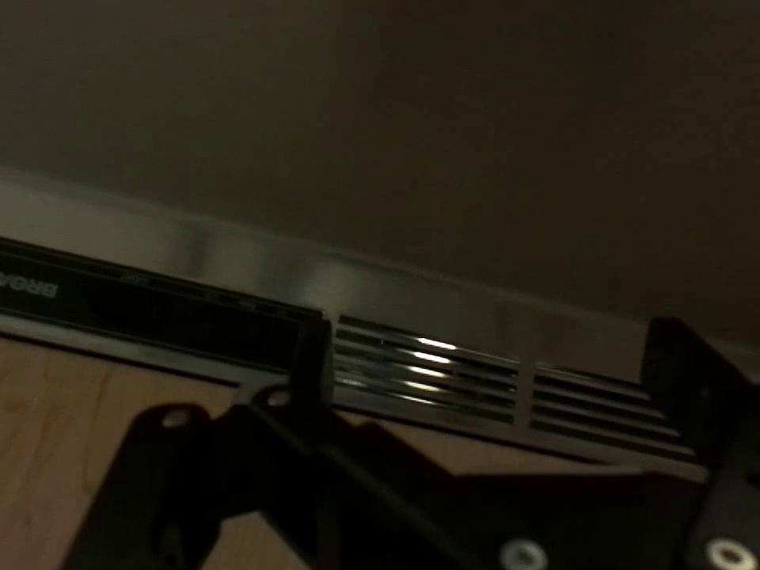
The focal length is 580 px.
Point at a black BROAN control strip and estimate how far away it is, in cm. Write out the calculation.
Position in the image: (22, 279)
Opposite edges: (125, 339), (140, 270)
Size in the image = √((140 - 125)² + (339 - 270)²) = 71 px
Real size ≈ 2.9 cm
Depth = focal length · real size / size in the image = 580 · 2.9 / 71 = 23.7 cm
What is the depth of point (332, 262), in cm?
25.3
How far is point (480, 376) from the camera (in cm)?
24.9
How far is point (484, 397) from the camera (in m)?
0.247
